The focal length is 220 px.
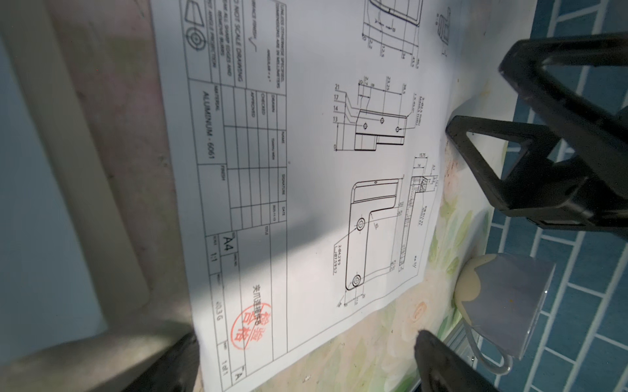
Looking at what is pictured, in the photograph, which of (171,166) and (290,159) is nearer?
(171,166)

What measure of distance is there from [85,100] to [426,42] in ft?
0.603

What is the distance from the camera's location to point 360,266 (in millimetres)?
158

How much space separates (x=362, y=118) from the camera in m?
0.126

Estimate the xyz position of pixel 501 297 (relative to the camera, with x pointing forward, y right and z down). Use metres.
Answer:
(0.256, 0.230, 0.092)

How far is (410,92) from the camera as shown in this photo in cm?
14.9

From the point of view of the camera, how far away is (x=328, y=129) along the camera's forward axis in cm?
11.4

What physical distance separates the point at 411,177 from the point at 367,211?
5.5 centimetres

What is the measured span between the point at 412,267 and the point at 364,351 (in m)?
0.085

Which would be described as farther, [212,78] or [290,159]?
[290,159]

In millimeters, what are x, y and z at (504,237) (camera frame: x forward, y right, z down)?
(407, 371, 42)

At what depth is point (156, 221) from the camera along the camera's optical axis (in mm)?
76

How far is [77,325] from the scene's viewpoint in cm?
6.9

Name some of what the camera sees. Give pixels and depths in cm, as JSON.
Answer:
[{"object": "red stamp", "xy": [252, 326], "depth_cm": 11.1}]

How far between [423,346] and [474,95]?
0.750 feet

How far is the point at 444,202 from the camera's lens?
8.76 inches

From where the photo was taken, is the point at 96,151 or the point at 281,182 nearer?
the point at 96,151

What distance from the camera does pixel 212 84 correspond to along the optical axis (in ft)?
0.256
